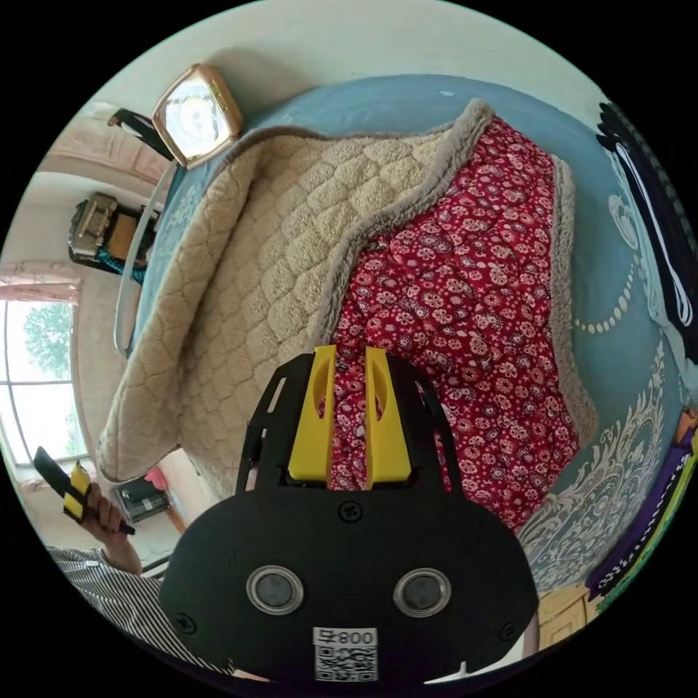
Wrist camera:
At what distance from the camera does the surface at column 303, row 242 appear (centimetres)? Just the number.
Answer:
20.6
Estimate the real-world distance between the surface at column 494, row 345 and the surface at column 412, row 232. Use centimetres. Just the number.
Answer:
12.2
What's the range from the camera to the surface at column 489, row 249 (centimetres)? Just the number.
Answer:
13.6
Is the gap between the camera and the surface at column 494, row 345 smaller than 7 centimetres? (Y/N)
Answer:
N
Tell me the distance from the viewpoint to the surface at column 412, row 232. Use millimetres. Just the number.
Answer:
162
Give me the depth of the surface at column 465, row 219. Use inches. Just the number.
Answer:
5.6
